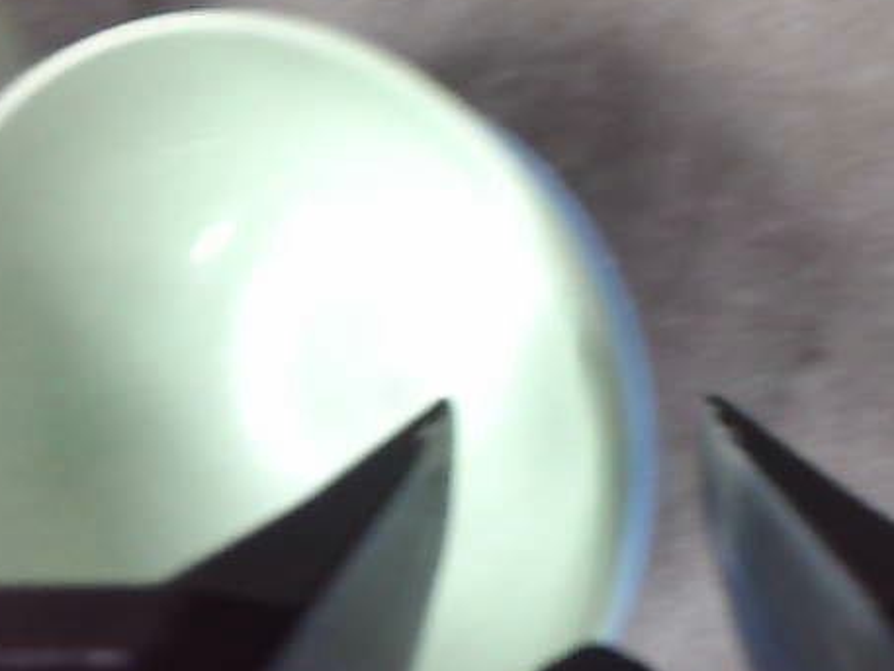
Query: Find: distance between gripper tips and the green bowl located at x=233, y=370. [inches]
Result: 4.1
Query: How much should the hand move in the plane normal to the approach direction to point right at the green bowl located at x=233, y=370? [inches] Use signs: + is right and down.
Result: (-3.1, 1.0)
